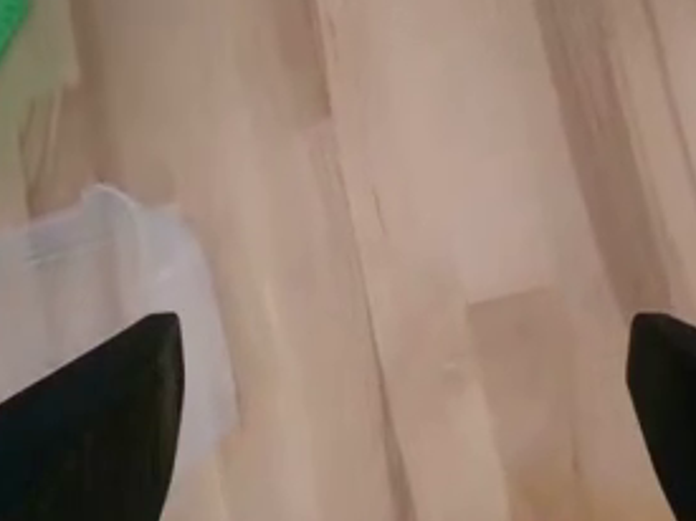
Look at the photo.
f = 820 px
Depth estimate for the point at (x=155, y=122), please.
(A) 390.4cm
(B) 189.4cm
(C) 44.6cm
(D) 91.9cm
Answer:
(C)
Which of these two is further from the camera: the point at (x=72, y=380), the point at (x=41, y=110)?
(A) the point at (x=72, y=380)
(B) the point at (x=41, y=110)
Answer:
(B)
From where this photo was taken, how far away is the point at (x=137, y=249)?
(A) 20.6cm
(B) 44.5cm
Answer:
(B)
Could you estimate how far the point at (x=150, y=433) is from the camera?
(A) 9.1cm
(B) 29.9cm
(C) 16.5cm
Answer:
(A)
Distance from camera to the point at (x=639, y=340): does it exceed 4cm?
(A) Yes
(B) No
Answer:
(A)
